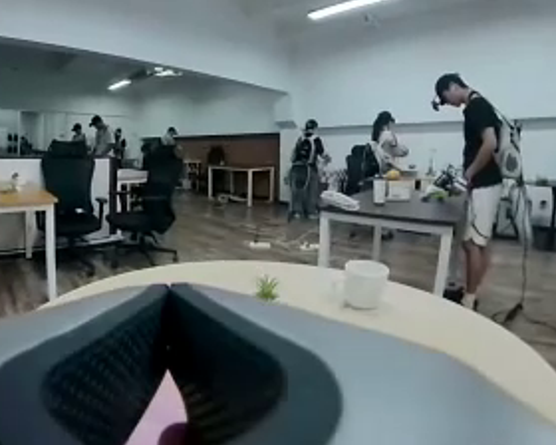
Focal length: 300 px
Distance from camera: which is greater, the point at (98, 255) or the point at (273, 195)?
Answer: Probably the point at (273, 195).
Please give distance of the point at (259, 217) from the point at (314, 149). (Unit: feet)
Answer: Best guess: 4.5 ft.
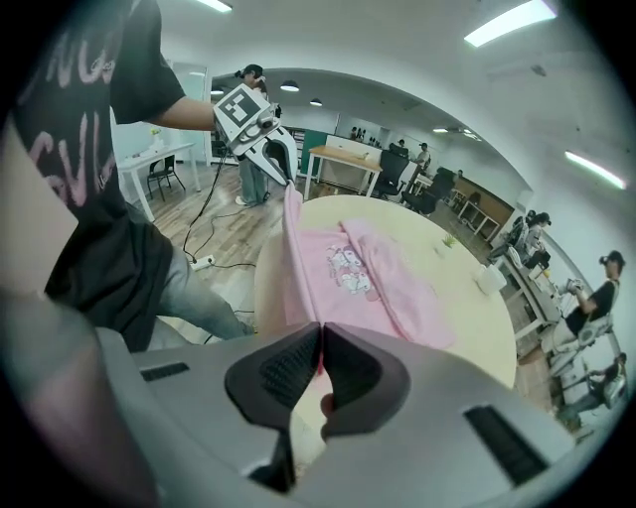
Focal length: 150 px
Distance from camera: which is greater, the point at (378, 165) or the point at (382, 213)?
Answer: Probably the point at (378, 165).
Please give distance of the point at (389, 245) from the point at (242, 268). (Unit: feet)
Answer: Best guess: 4.0 ft.
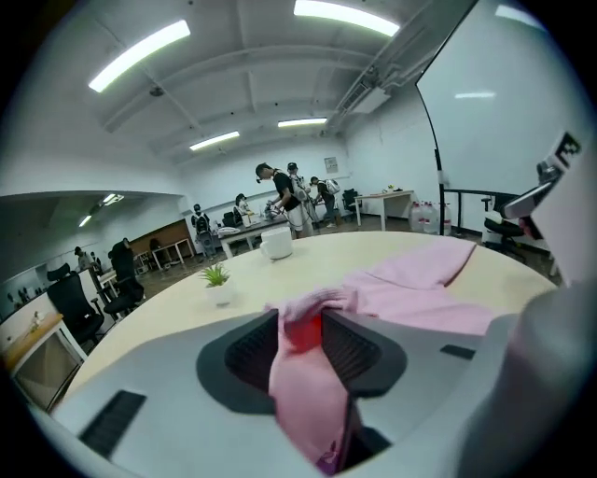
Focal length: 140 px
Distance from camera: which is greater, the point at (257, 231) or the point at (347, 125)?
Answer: Probably the point at (347, 125).
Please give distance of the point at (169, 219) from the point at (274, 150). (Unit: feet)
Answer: Best guess: 14.1 ft.
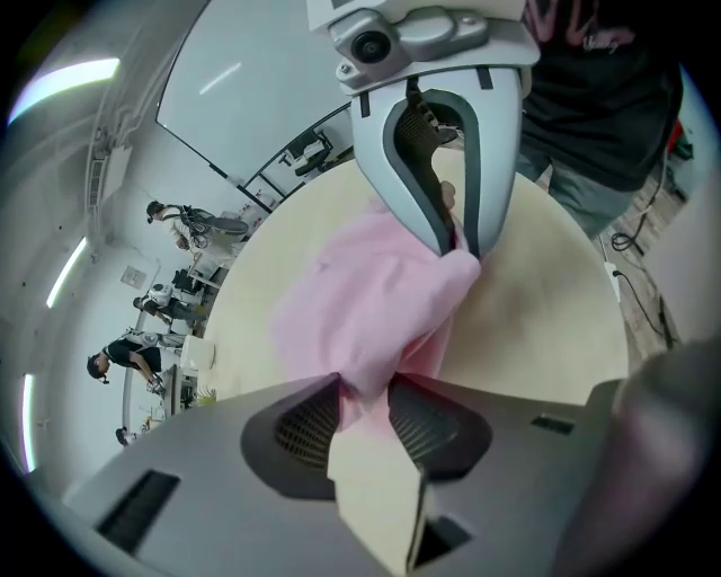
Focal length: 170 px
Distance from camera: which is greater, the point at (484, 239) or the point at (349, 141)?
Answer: Probably the point at (349, 141).
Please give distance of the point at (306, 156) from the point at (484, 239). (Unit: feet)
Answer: Best guess: 7.7 ft.
